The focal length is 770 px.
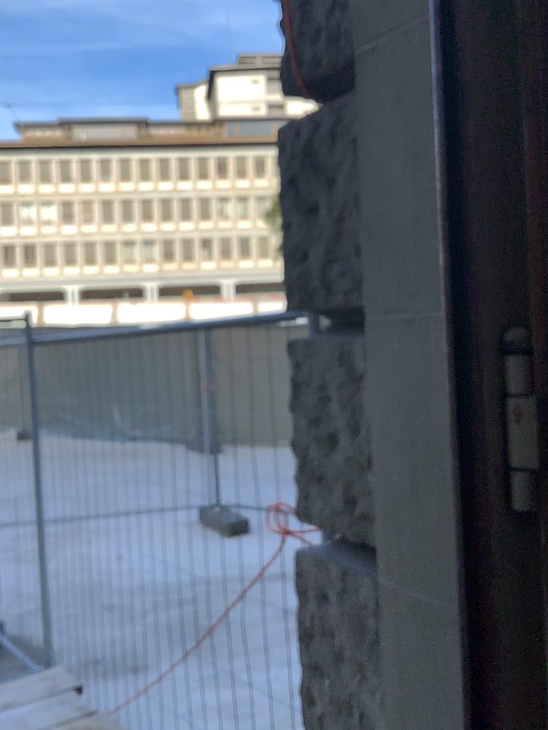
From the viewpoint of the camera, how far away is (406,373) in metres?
1.42

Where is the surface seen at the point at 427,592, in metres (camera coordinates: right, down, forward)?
(0.27, 0.40, 1.37)

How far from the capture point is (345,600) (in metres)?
1.70

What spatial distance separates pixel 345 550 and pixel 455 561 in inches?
27.1

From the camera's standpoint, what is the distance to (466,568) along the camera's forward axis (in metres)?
1.03

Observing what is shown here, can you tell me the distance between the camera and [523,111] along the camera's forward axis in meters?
0.97

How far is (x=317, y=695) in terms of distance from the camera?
1816 millimetres

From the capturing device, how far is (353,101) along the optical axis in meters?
1.48

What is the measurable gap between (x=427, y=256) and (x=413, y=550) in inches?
21.1

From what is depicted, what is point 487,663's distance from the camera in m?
1.04

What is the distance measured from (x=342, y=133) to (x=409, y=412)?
0.57 metres

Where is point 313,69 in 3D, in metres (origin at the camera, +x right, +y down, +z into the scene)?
(0.09, -0.66, 1.68)

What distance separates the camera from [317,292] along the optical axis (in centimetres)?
173

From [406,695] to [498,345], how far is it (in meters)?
0.82

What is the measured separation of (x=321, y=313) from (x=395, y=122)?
1.59 ft

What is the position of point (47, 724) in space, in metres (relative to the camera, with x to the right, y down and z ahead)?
(-0.96, 1.53, 3.31)

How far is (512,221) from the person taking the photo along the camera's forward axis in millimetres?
1017

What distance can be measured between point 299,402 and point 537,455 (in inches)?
35.6
